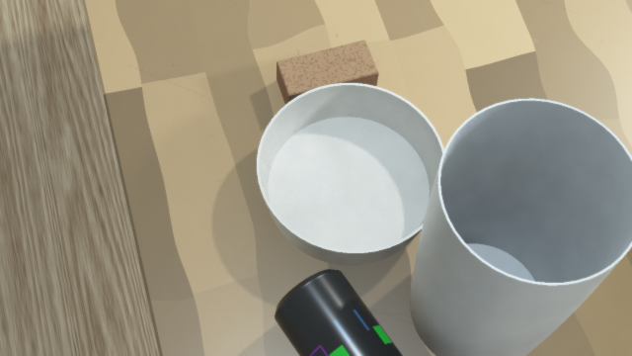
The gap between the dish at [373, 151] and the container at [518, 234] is 0.9 centimetres.
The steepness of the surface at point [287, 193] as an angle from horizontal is 0 degrees.
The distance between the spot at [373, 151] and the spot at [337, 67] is 6.7 centimetres.
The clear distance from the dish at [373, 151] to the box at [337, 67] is 0.8 centimetres.
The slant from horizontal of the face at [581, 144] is 89 degrees.
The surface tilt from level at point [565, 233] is 87 degrees.
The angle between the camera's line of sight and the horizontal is 63 degrees.
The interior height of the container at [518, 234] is 18.1 centimetres.
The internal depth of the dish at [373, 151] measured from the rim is 3.5 centimetres.
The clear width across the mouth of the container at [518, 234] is 10.4 centimetres.
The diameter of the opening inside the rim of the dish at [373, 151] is 12.7 centimetres.
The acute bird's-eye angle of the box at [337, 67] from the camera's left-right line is 18 degrees.
